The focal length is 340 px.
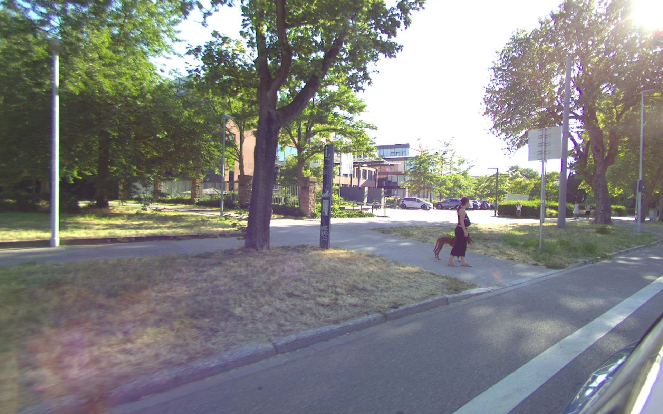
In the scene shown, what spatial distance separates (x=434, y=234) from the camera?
1355cm

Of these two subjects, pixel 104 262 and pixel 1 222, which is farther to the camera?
pixel 1 222

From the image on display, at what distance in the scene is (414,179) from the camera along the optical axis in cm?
5399

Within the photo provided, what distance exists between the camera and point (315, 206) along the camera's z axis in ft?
72.6

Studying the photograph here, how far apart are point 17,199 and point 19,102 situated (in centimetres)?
355

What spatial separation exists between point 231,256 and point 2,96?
1269 cm

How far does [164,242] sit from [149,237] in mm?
655

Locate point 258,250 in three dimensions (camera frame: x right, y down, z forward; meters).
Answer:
(-1.58, 1.04, 7.84)

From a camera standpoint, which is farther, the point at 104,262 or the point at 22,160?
the point at 22,160

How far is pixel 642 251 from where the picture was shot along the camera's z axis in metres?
12.5

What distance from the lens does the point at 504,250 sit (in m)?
10.4

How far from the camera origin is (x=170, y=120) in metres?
15.0

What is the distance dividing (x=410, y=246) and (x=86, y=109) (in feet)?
41.0

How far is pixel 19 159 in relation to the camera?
12.6m

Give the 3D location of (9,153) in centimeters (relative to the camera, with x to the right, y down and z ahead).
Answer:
(-1230, -184, 1326)

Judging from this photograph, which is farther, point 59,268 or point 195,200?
point 195,200

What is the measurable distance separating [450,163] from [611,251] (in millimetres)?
54279

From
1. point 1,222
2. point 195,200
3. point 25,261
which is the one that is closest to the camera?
point 25,261

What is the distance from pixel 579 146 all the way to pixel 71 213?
114 feet

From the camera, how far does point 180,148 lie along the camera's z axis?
1625 cm

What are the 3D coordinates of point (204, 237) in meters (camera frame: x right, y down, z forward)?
(-3.68, 0.99, 10.33)

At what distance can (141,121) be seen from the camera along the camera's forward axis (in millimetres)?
14451

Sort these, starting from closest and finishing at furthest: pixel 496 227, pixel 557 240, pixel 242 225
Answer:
pixel 242 225
pixel 557 240
pixel 496 227
